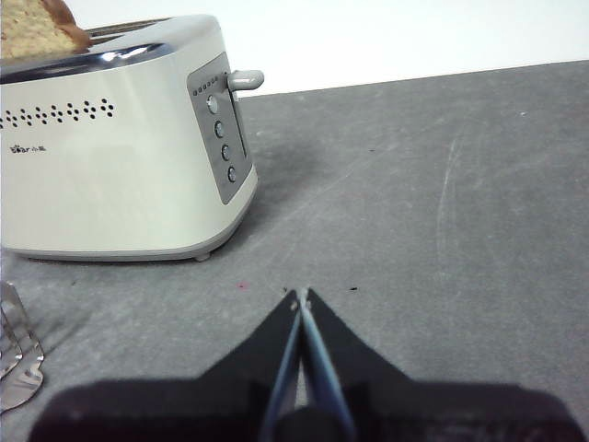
sideways alignment to the toaster:
13.0 cm left.
the toaster along-axis offset from fingertips:
20.0 cm.
TCP lateral offset to the bread:
18.8 cm left.
the button at (212,101) from fingertips, gripper axes:
7.2 cm left, 4.0 cm up, 24.0 cm forward.
the bread depth:
29.5 cm.
Up/down (gripper camera) from the tool axis to the bread:
Up.
